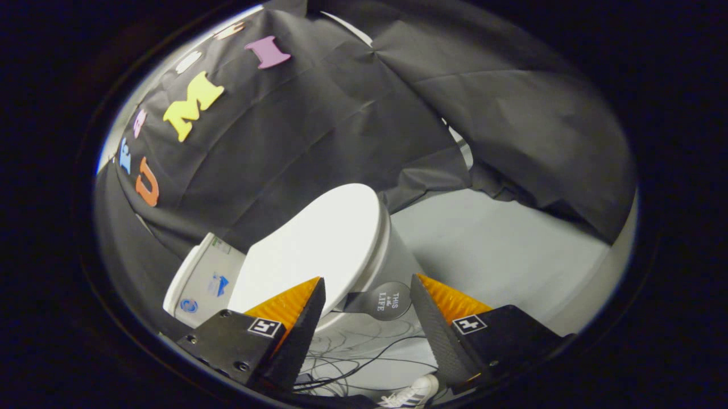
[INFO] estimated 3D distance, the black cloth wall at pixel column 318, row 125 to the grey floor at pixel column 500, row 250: 36.5 inches
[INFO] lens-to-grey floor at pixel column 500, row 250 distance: 17.8 inches
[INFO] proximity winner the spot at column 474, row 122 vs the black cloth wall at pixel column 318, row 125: the spot at column 474, row 122
